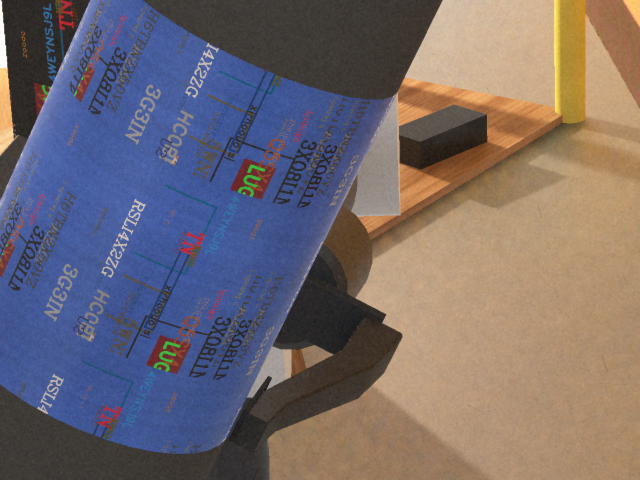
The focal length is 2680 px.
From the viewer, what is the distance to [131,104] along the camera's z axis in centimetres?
71.5

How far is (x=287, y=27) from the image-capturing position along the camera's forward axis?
70.1 centimetres

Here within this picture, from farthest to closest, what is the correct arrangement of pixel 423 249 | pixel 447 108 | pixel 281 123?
pixel 447 108, pixel 423 249, pixel 281 123

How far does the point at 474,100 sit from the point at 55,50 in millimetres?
360

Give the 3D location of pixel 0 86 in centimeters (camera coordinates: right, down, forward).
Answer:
(-21.5, -10.3, 180.3)

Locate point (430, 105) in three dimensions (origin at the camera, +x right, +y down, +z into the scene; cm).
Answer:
(7.1, -8.6, 172.2)

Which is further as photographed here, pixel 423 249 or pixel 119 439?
pixel 423 249

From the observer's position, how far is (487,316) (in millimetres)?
1439

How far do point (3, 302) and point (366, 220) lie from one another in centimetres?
81.8

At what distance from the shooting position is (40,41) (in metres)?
1.467

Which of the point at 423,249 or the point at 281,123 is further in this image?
the point at 423,249

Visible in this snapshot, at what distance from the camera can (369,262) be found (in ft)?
3.125

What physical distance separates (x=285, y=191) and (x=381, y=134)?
0.337 m

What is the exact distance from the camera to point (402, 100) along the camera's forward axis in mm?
1733

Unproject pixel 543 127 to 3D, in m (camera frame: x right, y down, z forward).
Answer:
(0.140, -0.070, 1.680)

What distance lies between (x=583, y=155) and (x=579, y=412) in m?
0.346

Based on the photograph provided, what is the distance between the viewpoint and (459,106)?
1667 millimetres

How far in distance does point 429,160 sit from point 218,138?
919 mm

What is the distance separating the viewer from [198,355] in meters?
0.738

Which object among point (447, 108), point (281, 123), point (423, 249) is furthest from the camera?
point (447, 108)

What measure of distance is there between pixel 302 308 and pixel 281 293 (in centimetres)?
16.0

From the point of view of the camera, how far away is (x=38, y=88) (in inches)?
58.30

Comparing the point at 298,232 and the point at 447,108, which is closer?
the point at 298,232
